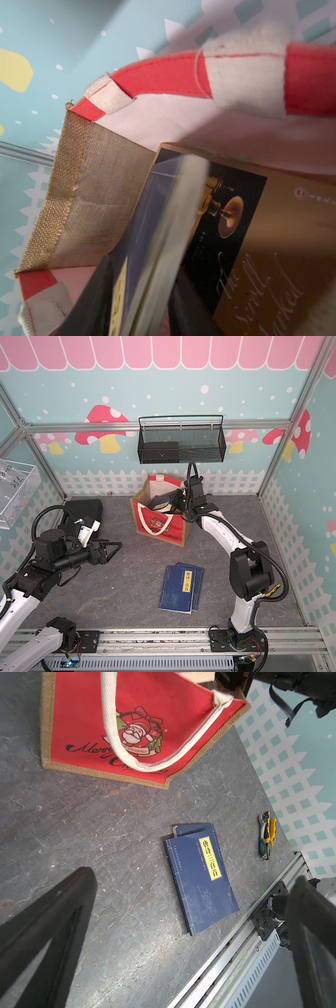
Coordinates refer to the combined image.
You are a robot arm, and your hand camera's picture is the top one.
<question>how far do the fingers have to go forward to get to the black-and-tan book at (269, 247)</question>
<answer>Close to 43 mm.</answer>
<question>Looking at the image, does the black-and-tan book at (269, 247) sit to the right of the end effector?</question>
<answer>yes</answer>
